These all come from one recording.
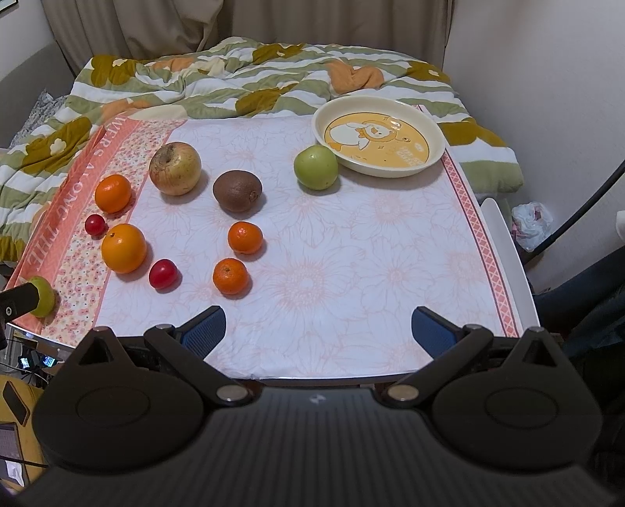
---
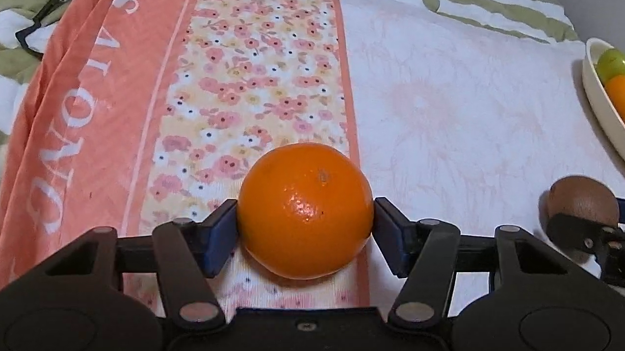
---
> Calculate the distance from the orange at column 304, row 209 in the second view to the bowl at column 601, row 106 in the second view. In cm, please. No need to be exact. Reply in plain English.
The distance of the orange at column 304, row 209 in the second view from the bowl at column 601, row 106 in the second view is about 33 centimeters.
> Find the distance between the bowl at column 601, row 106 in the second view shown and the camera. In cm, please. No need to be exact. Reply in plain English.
Seen from the camera, the bowl at column 601, row 106 in the second view shown lies at a depth of 27 centimeters.
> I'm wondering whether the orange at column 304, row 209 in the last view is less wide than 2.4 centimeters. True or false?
False
